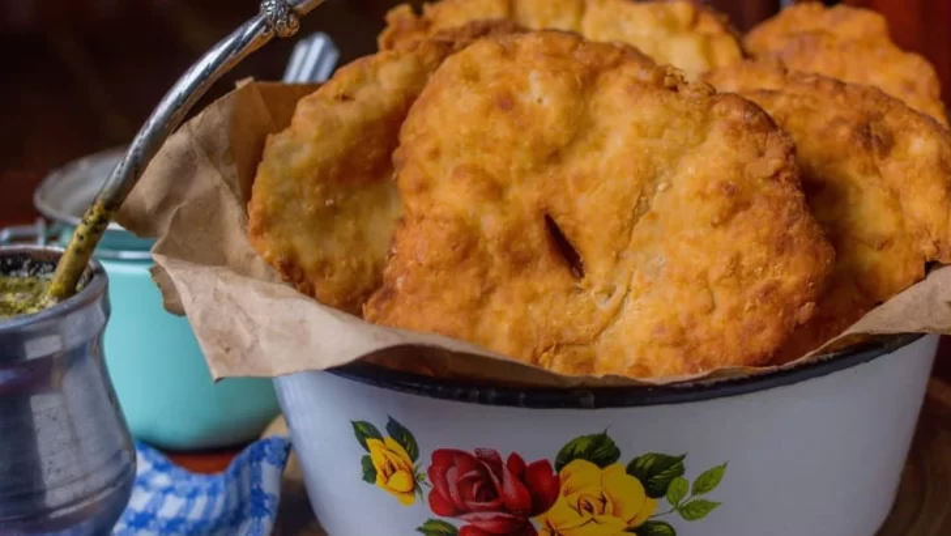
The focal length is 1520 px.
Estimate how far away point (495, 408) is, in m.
0.436
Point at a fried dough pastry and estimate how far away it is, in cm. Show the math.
Pixel: (596, 216)
Opposite edges: (400, 173), (831, 263)
Apparent size = √((831 − 400)² + (263 − 173)²) = 440 px
True size ≈ 13.5 cm
Distance from the camera = focal length × true size ÷ apparent size = 1520 × 13.5 ÷ 440 = 46.6 cm
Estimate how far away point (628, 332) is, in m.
0.459
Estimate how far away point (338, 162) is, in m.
0.505
